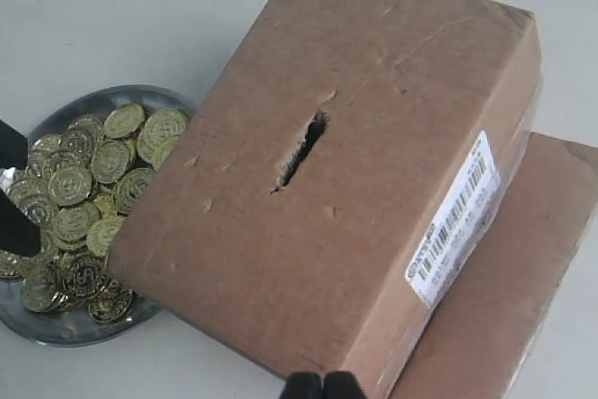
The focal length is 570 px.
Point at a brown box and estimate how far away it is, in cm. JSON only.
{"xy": [293, 249], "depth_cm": 25.0}
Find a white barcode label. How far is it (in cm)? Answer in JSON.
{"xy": [432, 263], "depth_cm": 26.3}
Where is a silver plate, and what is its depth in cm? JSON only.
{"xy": [59, 329], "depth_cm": 39.7}
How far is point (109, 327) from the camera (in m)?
0.385
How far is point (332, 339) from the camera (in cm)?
23.2
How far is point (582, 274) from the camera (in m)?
0.319
